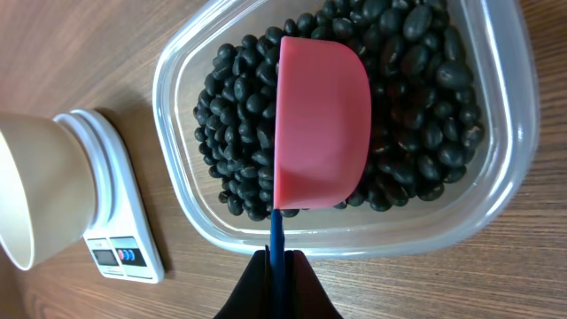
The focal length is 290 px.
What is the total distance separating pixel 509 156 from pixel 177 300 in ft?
1.176

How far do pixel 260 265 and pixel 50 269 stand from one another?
2.457 feet

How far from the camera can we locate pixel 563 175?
0.127m

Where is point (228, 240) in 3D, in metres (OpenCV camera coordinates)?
(-0.028, 0.043, 0.151)

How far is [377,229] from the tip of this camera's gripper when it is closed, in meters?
0.041

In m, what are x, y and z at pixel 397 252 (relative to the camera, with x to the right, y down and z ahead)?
(0.042, 0.033, 0.102)

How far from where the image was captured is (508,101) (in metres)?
0.076

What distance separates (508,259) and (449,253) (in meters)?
0.026

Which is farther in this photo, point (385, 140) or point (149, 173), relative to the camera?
point (149, 173)

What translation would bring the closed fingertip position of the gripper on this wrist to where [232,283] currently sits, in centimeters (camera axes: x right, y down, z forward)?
(-4.5, 8.4, 17.8)

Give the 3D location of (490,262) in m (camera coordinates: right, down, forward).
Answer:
(0.110, 0.054, 0.149)

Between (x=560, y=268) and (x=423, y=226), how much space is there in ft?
0.311

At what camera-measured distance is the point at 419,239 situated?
0.316 feet

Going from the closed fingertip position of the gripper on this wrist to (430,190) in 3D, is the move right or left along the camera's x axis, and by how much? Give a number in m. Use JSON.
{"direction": "right", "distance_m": 0.057}

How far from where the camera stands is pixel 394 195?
0.378 feet

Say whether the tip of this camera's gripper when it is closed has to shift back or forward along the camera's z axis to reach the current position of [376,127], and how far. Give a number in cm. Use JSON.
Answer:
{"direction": "forward", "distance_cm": 2.7}

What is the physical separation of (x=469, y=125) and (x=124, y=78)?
0.323 meters

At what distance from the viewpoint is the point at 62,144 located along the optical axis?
28.2cm

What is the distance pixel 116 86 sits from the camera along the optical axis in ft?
1.049

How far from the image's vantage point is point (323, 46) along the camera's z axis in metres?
0.109

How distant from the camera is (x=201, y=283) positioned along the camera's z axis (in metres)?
0.301

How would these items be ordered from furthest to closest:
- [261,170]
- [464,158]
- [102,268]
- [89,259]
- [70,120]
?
[89,259], [102,268], [70,120], [261,170], [464,158]

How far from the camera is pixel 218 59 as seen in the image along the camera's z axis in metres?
0.153

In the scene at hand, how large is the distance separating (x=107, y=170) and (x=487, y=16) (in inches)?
13.24

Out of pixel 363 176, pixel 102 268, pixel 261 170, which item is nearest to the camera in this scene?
pixel 363 176

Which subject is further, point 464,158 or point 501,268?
point 501,268

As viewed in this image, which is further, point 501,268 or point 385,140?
point 501,268
